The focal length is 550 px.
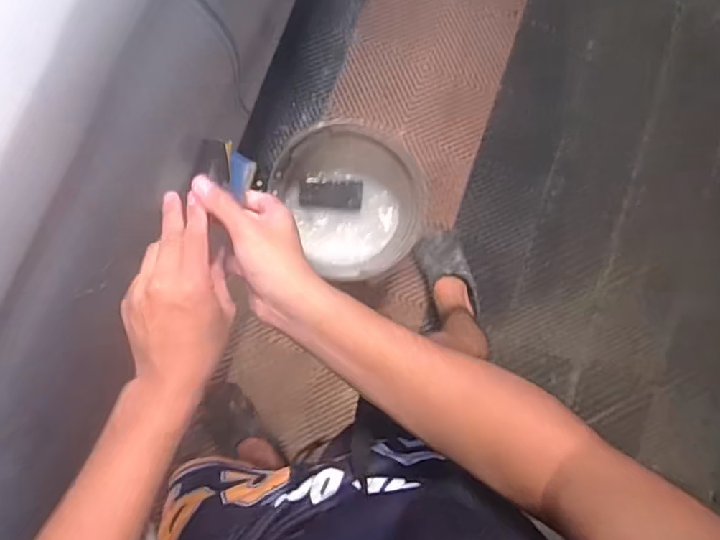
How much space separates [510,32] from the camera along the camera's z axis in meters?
1.318

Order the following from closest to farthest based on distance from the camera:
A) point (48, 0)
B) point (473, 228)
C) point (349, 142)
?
point (48, 0) → point (349, 142) → point (473, 228)

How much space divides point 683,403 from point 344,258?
0.870 meters

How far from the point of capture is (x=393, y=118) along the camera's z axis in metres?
1.351

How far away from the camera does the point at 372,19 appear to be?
1.342 m

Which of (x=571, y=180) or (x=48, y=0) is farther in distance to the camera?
(x=571, y=180)

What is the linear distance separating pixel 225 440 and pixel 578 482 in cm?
106.7

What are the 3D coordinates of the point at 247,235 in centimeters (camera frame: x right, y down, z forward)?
(-9.1, -2.9, 43.8)

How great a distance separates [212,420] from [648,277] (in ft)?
3.524

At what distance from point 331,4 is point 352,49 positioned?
124 millimetres

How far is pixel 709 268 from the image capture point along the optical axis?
129.0 cm

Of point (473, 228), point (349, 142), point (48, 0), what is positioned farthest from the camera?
point (473, 228)

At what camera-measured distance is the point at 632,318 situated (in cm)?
136.1

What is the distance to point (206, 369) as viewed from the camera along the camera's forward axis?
432mm

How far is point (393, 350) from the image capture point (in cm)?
41.8

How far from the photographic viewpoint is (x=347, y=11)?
133.5 centimetres

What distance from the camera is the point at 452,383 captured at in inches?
16.00

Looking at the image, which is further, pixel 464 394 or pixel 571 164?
pixel 571 164

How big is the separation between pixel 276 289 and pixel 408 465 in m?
0.236

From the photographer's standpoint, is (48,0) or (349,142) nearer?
(48,0)

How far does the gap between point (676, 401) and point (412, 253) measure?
2.314ft

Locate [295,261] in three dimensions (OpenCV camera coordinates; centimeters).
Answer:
(-5.2, -0.9, 43.8)

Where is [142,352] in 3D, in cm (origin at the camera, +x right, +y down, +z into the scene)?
(-16.7, 6.1, 42.9)
